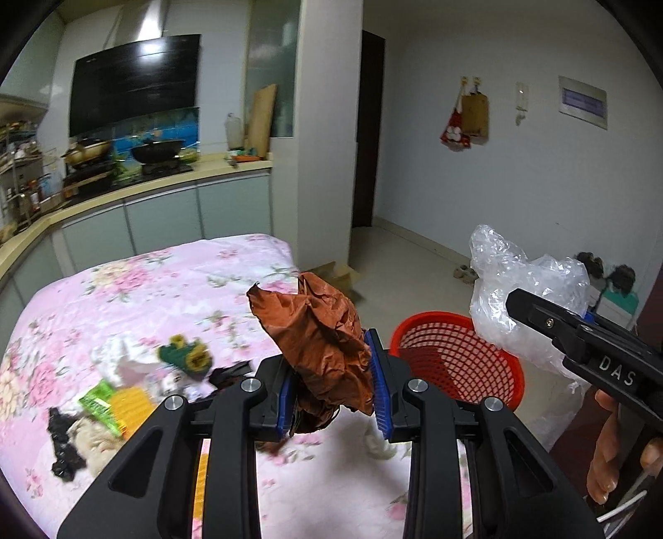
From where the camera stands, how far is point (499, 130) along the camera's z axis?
52.04 inches

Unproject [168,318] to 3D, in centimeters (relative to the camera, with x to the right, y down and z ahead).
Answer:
(-23.6, 6.2, 31.2)

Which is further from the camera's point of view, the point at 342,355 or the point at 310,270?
the point at 310,270

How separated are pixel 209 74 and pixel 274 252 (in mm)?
1532

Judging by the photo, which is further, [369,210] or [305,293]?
[369,210]

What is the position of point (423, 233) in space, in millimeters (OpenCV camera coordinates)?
(851, -389, 2229)

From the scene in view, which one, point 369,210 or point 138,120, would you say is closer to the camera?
point 138,120

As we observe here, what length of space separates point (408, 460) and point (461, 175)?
2.06 meters

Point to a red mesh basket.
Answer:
[460, 360]

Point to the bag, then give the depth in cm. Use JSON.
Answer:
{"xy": [501, 283], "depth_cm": 13.2}

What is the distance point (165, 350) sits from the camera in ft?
0.77

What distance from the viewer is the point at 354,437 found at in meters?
0.20

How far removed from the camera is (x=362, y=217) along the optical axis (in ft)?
8.43

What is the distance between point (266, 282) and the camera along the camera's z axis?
399 millimetres

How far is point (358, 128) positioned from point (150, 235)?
190.8 cm

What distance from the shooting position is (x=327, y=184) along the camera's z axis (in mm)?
1121

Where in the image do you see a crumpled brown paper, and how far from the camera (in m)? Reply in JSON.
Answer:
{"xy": [321, 336], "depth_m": 0.087}

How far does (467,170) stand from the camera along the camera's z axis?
1665mm

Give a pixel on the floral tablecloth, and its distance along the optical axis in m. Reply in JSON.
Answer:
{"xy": [145, 290], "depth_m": 0.356}

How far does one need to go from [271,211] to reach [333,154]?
45.6cm

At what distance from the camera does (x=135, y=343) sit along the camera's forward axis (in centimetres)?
26.2
